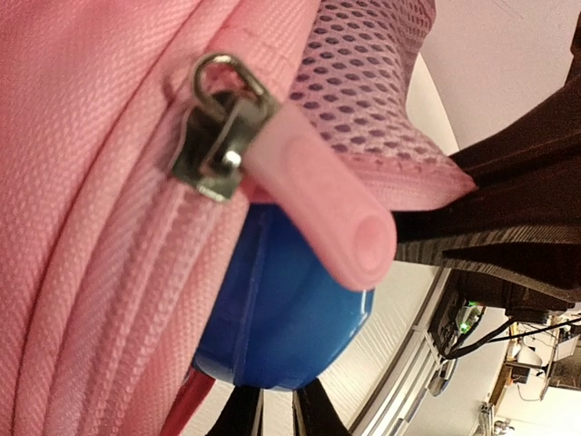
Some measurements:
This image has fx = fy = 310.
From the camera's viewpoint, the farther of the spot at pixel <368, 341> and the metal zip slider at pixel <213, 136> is the spot at pixel <368, 341>.
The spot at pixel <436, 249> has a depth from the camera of 66 mm.
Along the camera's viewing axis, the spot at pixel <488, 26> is 279 mm out.
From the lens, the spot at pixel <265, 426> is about 186 mm away.
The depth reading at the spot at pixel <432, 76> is 368 mm.
